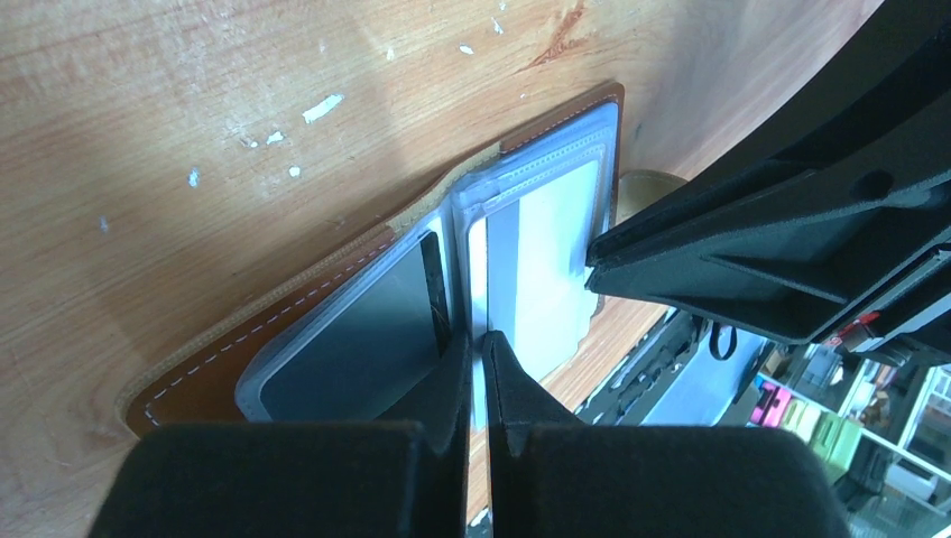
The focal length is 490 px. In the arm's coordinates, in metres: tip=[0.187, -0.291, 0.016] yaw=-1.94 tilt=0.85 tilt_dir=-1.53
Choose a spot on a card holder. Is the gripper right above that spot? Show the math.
Card holder: at (453, 285)
Where the gripper would land: (458, 318)
Offset right in the image ≈ -0.009 m
Offset up in the image ≈ 0.020 m
Image right, in the arm's axes = (cos(yaw), sin(yaw)) = (cos(-1.94), sin(-1.94)) = (-0.361, -0.933)
Image up, in the arm's axes = (-sin(yaw), cos(yaw)) = (0.933, -0.361)
Move = offset right × image right + offset up × image up = -0.009 × (-0.361, -0.933) + 0.020 × (0.933, -0.361) = (0.022, 0.001) m
New position = tip + move = (0.187, -0.291) + (0.022, 0.001) = (0.209, -0.290) m
Distance to move = √(0.022² + 0.001²) = 0.022 m
Lined up (within 0.02 m)? 0.022 ≥ 0.02, so no
